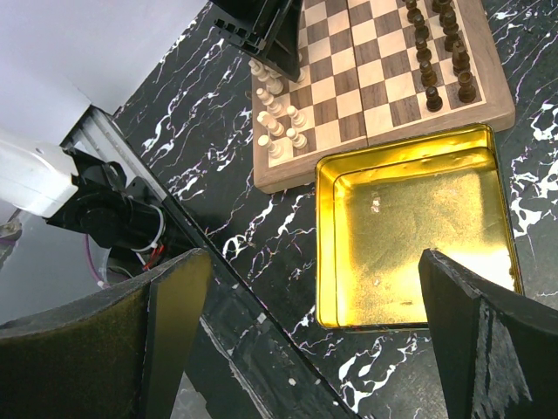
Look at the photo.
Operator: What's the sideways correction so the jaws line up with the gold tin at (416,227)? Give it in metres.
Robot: 0.093 metres right
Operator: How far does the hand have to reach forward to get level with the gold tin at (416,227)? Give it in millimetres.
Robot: 147 millimetres
